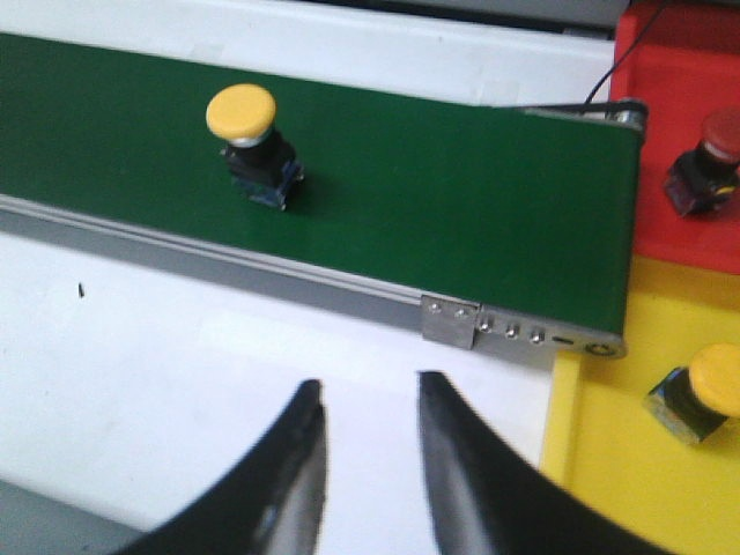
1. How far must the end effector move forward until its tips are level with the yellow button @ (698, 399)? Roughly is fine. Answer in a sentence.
The axial distance from the jaws to the yellow button @ (698, 399) is 156 millimeters.
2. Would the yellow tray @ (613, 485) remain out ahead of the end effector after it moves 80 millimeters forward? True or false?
true
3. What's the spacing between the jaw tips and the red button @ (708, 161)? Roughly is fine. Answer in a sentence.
The straight-line distance between the gripper tips and the red button @ (708, 161) is 349 millimeters.
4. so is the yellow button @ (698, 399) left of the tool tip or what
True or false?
false
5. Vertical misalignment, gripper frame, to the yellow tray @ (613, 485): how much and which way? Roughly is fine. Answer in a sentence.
The vertical component of the yellow tray @ (613, 485)'s offset from the gripper axis, in the wrist image, is 166 millimeters down.
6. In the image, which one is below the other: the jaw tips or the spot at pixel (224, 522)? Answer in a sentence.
In the image, the spot at pixel (224, 522) is below the jaw tips.
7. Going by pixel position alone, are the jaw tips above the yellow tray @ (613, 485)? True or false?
True.
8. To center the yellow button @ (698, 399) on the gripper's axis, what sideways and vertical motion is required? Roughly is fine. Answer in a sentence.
The sideways and vertical offset from the gripper's axis to the yellow button @ (698, 399) is 167 millimeters right and 98 millimeters down.
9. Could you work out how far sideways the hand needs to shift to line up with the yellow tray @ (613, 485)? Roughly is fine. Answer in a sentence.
The TCP must translate sideways to align with the yellow tray @ (613, 485), by 139 millimeters right.
